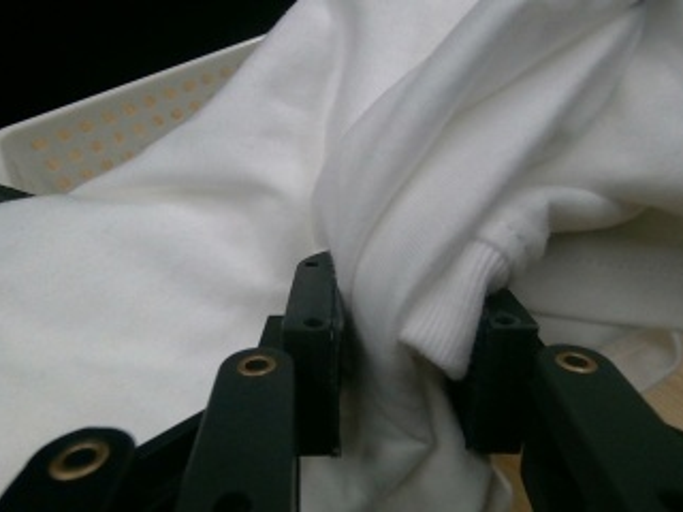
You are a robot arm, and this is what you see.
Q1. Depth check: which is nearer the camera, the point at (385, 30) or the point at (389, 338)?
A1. Going with the point at (389, 338).

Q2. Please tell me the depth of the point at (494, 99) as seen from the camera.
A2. Maybe 7.7 cm.

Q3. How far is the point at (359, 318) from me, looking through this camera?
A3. The camera is 8.5 cm from the point at (359, 318).

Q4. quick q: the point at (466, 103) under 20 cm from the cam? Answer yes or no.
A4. yes

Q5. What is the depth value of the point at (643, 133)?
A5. Estimated at 7.4 cm.

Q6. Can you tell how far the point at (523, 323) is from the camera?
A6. The point at (523, 323) sits about 7.1 cm away.

